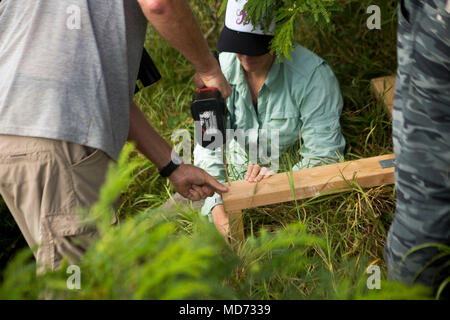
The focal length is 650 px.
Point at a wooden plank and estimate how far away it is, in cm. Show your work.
Position in the image: (308, 182)
Edge pixels: (222, 198), (392, 168)
Size in pixels = sqrt((392 - 222)^2 + (198 - 168)^2) = 173 px
Real size ≈ 61.6 cm
Distance = focal length * real size / size in pixels = 650 * 61.6 / 173 = 231.4 cm
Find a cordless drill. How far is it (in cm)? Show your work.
Position in the image: (210, 120)
Edge pixels: (204, 88), (228, 183)
Size in pixels = sqrt((228 - 204)^2 + (183 - 88)^2) = 98 px
Real size ≈ 35.3 cm
Distance = focal length * real size / size in pixels = 650 * 35.3 / 98 = 234.1 cm
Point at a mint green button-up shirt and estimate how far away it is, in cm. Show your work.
Position in the image: (282, 111)
Edge pixels: (196, 165), (336, 79)
Size in pixels = sqrt((336 - 196)^2 + (165 - 79)^2) = 164 px
Real size ≈ 67.9 cm
Distance = focal length * real size / size in pixels = 650 * 67.9 / 164 = 269.1 cm
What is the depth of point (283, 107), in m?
2.737
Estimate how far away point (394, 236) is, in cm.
183.2
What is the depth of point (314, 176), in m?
2.369
